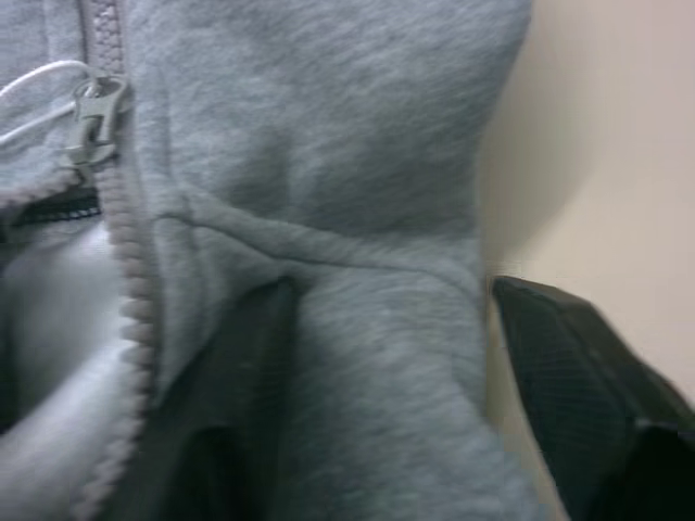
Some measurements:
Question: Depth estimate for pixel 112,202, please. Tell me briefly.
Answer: About 8.1 centimeters.

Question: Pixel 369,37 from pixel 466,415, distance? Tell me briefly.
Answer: About 7.1 centimeters apart.

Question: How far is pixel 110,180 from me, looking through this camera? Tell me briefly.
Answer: Pixel 110,180 sits about 8.4 centimeters away.

